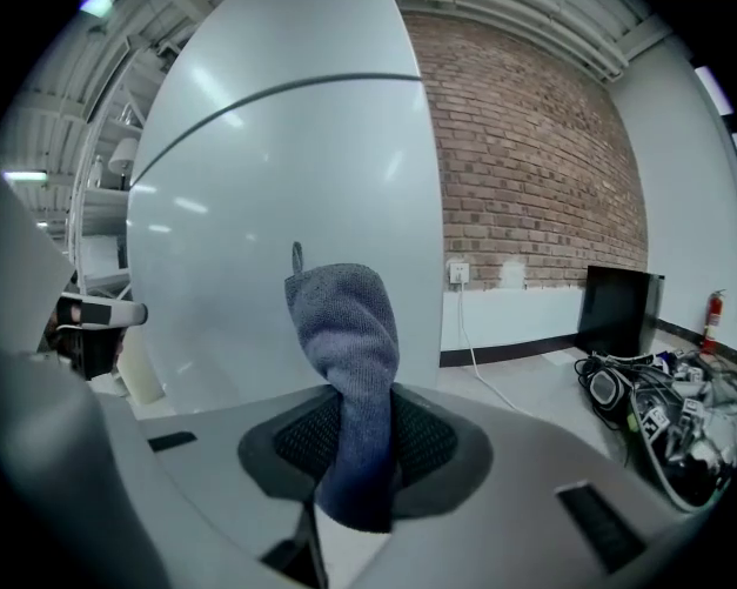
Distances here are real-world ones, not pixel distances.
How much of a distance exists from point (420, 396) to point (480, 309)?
2.583 feet

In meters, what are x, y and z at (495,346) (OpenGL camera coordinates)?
(0.590, -0.239, -0.708)

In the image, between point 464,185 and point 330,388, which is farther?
point 464,185

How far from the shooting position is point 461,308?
722 millimetres

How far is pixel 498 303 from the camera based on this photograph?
70.8cm

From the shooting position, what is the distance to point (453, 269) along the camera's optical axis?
2.331 ft

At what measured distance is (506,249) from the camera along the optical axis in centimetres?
67.6

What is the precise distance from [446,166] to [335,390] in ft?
2.90

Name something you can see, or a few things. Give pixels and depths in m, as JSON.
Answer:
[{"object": "blue-grey cloth", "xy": [343, 335], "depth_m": 0.098}]

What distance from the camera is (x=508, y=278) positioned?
0.70 meters

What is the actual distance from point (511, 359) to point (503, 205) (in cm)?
72.7

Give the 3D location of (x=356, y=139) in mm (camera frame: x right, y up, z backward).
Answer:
(-22, 287, -270)

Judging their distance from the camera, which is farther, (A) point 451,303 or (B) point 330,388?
(A) point 451,303

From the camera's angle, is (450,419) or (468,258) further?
(468,258)

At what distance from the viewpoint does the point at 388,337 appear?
10.2cm

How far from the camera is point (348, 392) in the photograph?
0.09m

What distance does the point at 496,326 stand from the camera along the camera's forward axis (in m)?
0.71

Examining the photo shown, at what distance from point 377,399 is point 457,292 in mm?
744
